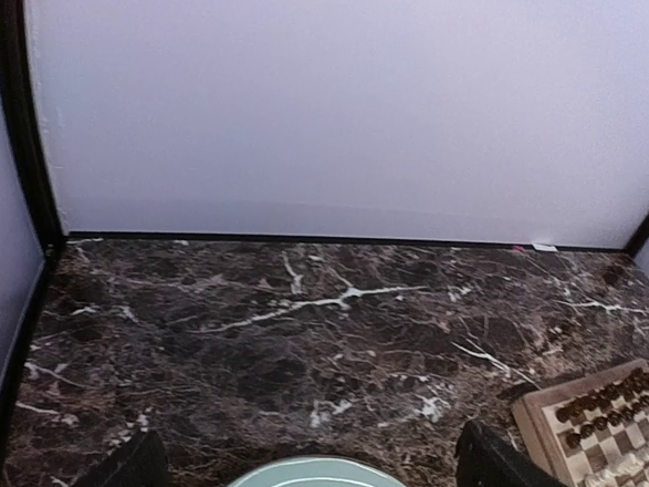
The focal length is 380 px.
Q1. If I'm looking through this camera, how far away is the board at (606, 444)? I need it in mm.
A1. roughly 301 mm

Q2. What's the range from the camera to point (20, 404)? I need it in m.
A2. roughly 0.243 m

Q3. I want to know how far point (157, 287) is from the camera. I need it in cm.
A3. roughly 38.6 cm

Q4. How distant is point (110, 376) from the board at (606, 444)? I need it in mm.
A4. roughly 523 mm

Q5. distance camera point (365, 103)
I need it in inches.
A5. roughly 16.5 in

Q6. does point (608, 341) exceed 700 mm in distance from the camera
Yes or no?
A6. no

